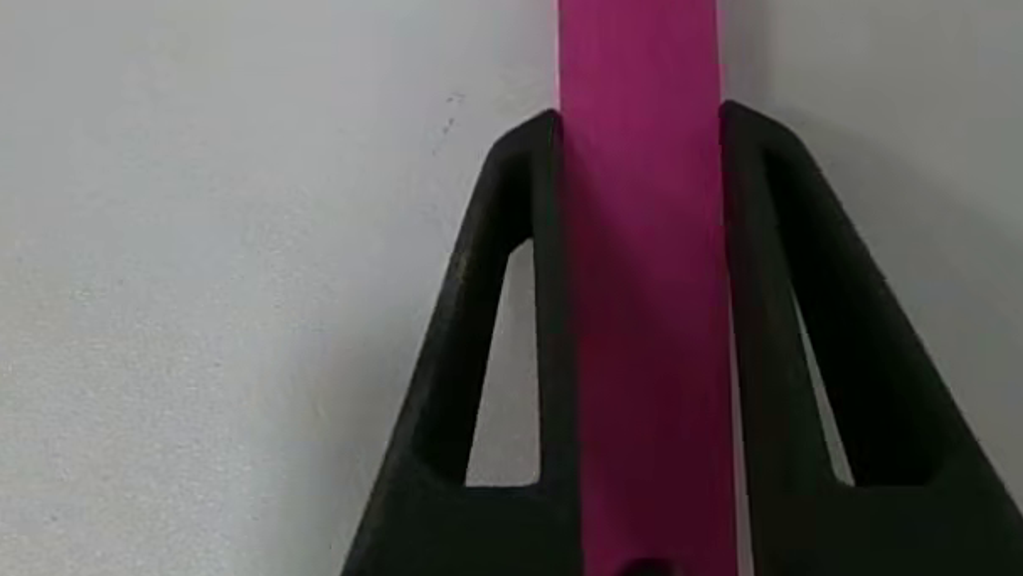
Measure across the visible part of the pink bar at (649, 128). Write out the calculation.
Real size ≈ 1.7 cm
Opposite edges: (560, 132), (718, 126)
Apparent size = sqrt((718 - 560)^2 + (132 - 126)^2) = 158 px
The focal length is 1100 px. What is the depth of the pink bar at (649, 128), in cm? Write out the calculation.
Distance from the camera = focal length * real size / apparent size = 1100 * 1.7 / 158 = 11.8 cm
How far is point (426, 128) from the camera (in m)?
0.13
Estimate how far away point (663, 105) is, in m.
0.12
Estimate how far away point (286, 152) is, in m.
0.13
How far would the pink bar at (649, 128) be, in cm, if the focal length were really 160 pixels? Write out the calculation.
Distance from the camera = focal length * real size / apparent size = 160 * 1.7 / 158 = 1.7 cm
